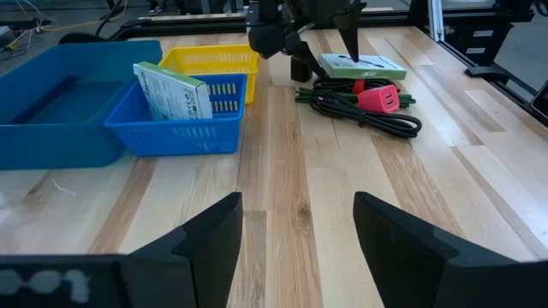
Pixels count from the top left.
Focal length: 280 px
Q: How far off are the gripper fingertips from the small blue tray at 179,124 (cm)? No need to be exact.
A: Roughly 23 cm.
